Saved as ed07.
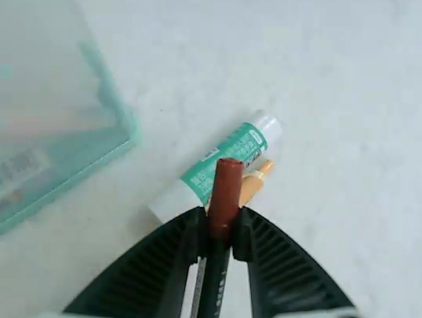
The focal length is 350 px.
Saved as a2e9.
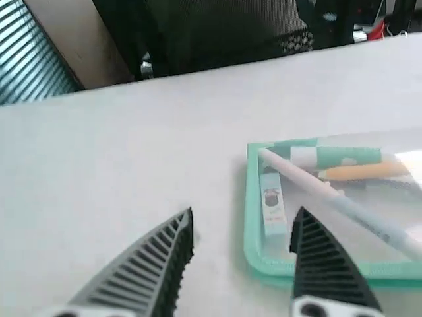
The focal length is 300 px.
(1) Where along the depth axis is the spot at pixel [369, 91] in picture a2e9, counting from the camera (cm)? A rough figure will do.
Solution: 31 cm
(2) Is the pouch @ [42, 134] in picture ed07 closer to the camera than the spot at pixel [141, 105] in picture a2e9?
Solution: Yes
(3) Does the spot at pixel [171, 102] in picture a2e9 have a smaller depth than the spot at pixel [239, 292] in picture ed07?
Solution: No
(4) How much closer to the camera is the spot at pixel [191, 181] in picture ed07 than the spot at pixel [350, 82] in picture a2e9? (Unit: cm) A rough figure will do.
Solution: 14 cm
